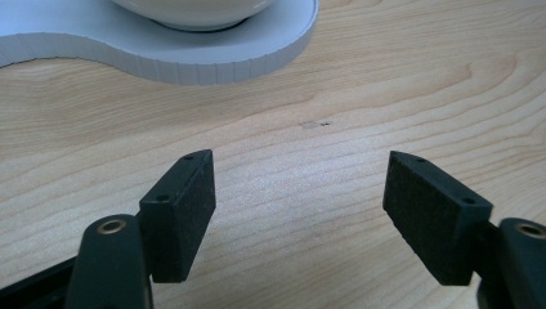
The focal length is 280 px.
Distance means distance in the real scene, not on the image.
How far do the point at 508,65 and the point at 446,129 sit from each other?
0.106 m

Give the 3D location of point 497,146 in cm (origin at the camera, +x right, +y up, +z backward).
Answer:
(13.5, 0.5, -16.7)

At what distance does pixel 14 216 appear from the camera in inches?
4.31

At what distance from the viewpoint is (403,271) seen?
4.68 inches

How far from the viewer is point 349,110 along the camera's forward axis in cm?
16.6

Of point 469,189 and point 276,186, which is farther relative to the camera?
point 276,186

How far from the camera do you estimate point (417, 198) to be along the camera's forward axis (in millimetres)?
82

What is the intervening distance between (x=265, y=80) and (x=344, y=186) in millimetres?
79

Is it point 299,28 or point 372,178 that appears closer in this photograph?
point 372,178

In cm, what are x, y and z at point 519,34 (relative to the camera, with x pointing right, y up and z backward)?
(21.7, 10.6, -24.5)

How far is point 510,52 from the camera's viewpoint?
0.226m

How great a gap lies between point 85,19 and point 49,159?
83 mm

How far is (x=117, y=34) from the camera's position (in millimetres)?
153

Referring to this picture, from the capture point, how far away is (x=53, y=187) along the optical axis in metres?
0.117

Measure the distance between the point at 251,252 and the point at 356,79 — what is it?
0.128 meters

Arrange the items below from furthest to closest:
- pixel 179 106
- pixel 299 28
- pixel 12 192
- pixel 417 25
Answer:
pixel 417 25 > pixel 299 28 > pixel 179 106 > pixel 12 192

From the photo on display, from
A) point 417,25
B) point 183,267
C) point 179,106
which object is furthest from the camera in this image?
point 417,25

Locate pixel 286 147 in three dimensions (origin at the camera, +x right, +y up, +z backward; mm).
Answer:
(7, 4, -145)

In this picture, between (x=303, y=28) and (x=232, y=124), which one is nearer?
(x=232, y=124)

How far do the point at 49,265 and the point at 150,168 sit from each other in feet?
0.166

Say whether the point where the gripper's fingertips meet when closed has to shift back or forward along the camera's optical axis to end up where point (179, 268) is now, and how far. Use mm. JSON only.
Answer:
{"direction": "back", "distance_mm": 43}

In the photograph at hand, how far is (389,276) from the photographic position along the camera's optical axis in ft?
0.384

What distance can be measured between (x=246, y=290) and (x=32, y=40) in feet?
0.545

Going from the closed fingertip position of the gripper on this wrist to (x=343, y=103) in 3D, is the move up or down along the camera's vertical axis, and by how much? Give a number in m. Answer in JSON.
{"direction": "up", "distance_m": 0.038}

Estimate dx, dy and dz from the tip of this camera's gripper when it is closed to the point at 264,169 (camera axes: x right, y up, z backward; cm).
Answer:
(-1.4, 0.0, -2.3)

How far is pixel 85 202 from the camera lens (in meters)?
0.116

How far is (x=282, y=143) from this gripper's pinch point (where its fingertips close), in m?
0.035
